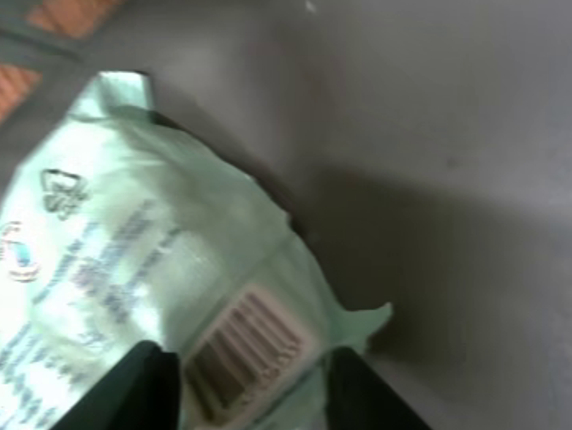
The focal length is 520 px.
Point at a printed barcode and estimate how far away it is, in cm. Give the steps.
Location: (250, 354)
Edges: (192, 399), (289, 316)
Apparent span = sqrt((289 - 192)^2 + (399 - 316)^2) = 128 px
True span: about 2.2 cm
Depth = focal length * true span / apparent span = 520 * 2.2 / 128 = 8.9 cm
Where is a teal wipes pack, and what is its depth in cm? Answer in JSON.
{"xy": [144, 250], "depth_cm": 9.3}
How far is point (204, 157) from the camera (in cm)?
10.8
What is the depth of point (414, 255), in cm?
9.9
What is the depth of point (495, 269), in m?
0.094
